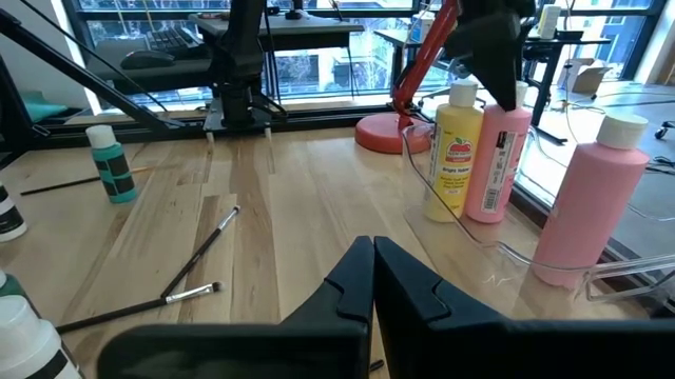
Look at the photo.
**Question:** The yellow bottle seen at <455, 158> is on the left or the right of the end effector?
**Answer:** Right

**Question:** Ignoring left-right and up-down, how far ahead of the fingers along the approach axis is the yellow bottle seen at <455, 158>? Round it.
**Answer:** 27 cm

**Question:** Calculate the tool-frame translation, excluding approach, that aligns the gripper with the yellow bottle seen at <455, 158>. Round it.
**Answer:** 11 cm to the right / 4 cm down

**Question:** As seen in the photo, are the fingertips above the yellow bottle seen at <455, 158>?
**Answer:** No

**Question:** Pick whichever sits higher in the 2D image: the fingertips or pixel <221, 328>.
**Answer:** The fingertips

